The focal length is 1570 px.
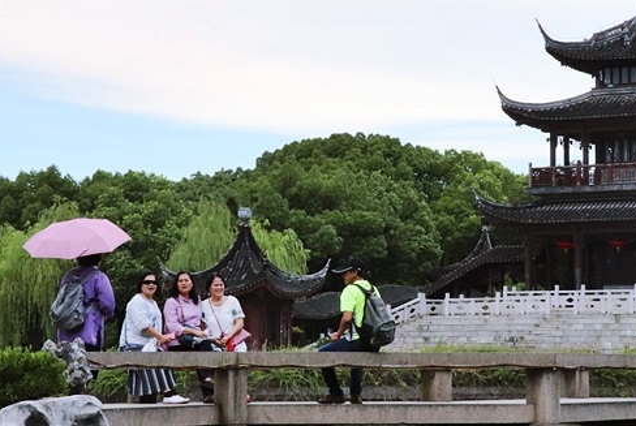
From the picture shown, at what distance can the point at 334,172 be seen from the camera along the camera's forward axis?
55305 millimetres

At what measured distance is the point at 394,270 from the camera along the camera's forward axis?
5350cm

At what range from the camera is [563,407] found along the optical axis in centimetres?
1447

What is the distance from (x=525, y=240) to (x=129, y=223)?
11.4 metres

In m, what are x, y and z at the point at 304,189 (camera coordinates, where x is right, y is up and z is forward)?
(-0.45, 0.78, 52.35)

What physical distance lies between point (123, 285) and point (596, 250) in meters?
13.6

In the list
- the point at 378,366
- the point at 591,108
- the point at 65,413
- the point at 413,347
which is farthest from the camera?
the point at 591,108

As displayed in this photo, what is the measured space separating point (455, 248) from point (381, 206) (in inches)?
212

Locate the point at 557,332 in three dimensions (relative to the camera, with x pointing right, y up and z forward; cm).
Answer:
(556, -279, 3653)

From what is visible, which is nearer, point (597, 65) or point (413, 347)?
point (413, 347)

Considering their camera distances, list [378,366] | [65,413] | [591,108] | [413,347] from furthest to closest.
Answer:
[591,108], [413,347], [378,366], [65,413]

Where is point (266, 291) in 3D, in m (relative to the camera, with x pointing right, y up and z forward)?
(-1.26, -1.92, 38.83)

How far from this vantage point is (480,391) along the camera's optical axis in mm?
31433

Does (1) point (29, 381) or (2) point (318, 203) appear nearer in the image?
(1) point (29, 381)

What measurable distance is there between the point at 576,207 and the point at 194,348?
3179 cm

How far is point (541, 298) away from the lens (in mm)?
38585

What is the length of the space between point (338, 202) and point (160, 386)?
39494mm

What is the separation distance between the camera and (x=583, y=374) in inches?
640

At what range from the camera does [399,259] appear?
2101 inches

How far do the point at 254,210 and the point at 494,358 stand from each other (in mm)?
36727

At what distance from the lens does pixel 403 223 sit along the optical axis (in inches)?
2123

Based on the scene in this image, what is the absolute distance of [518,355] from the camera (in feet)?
46.2

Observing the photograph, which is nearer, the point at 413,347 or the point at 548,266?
the point at 413,347
